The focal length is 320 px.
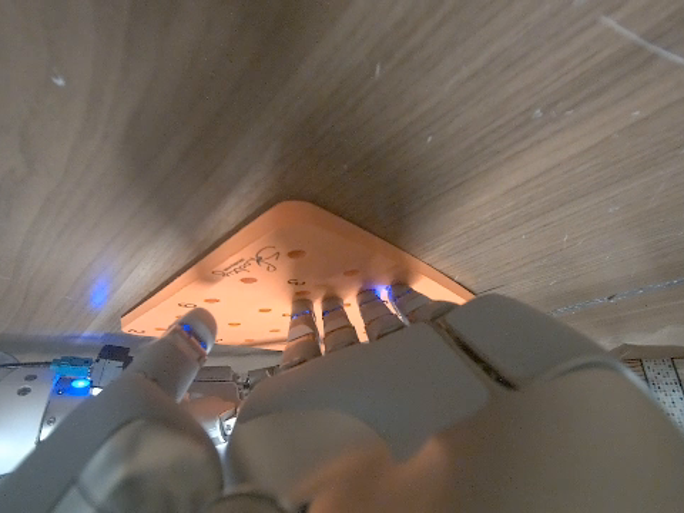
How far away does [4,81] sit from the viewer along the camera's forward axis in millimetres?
83

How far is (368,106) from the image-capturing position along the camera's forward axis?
0.316ft

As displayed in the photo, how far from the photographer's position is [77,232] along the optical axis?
137 millimetres

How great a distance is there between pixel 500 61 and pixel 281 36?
59 mm

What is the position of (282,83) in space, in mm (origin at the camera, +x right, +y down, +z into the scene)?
(-17, -44, 89)

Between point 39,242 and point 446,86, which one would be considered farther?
point 39,242

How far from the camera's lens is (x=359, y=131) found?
104 millimetres

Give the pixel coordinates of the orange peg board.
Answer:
(270, 271)

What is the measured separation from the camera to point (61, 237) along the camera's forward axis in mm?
138

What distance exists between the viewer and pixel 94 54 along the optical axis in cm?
7.9

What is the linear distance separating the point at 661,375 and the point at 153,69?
683 mm

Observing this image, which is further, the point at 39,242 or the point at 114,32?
the point at 39,242

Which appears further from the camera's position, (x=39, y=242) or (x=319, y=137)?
(x=39, y=242)

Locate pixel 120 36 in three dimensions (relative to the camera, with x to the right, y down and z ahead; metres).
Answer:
(-0.054, -0.049, 0.077)

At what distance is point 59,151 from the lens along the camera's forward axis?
10.2 centimetres

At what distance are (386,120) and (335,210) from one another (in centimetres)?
3.8

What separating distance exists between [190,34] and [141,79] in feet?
0.064

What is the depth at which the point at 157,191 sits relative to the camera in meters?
0.120
